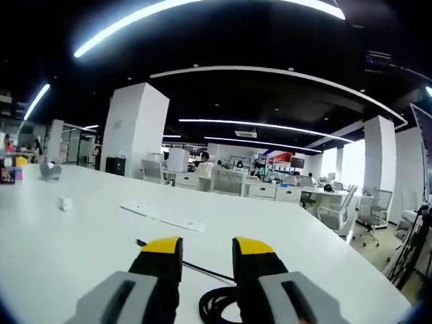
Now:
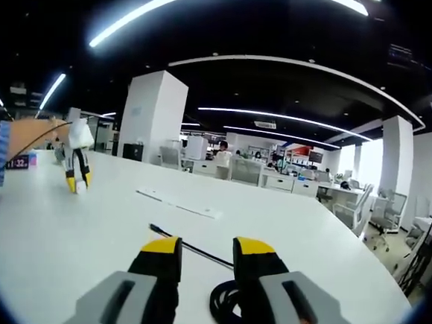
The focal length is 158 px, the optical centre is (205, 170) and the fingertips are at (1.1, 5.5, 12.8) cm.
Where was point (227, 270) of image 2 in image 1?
[213, 279]
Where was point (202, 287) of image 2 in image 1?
[191, 296]
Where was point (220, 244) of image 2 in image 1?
[205, 255]
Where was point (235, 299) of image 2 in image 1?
[222, 305]
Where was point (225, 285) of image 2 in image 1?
[212, 292]
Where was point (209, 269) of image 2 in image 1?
[195, 278]
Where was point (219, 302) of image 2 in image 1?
[207, 308]
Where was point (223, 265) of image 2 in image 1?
[208, 275]
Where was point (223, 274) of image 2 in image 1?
[209, 283]
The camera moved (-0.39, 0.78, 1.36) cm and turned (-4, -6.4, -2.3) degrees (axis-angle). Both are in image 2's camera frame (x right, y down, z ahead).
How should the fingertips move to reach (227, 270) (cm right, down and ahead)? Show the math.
Same point in image 1: (213, 279)
Lens distortion: too large to triangulate
Depth by eye ≈ 19.9 cm
Right of the camera ≈ 3.2 cm
Down from the camera ≈ 14.9 cm
From the fingertips = (right, down, depth) − fingertips = (3.2, 14.9, 19.9) − (1.1, 5.5, 12.8) = (2.1, 9.4, 7.1) cm
If I closed now, would that point be between the fingertips? no
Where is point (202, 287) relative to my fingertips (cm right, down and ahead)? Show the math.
Same point in image 1: (191, 296)
Lens distortion: too large to triangulate
Depth by eye ≈ 15.9 cm
Right of the camera ≈ -0.4 cm
Down from the camera ≈ 14.9 cm
From the fingertips = (right, down, depth) − fingertips = (-0.4, 14.9, 15.9) − (1.1, 5.5, 12.8) = (-1.5, 9.4, 3.1) cm
If I closed now, would that point be between the fingertips? no
